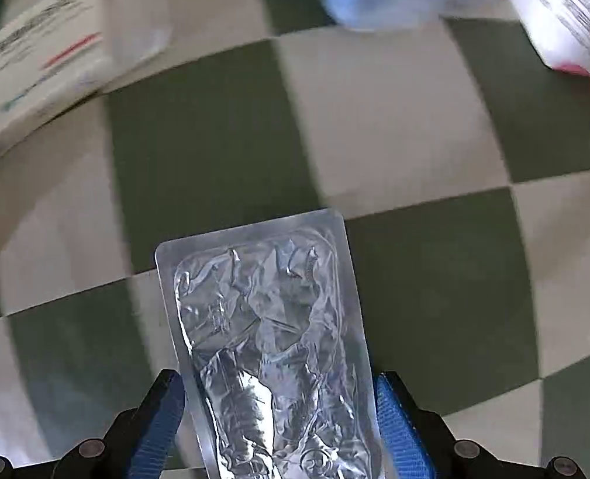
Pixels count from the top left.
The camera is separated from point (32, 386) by 4.5 inches.
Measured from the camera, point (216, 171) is 4.7 inches away.
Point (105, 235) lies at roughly 4.7 inches from the camera.
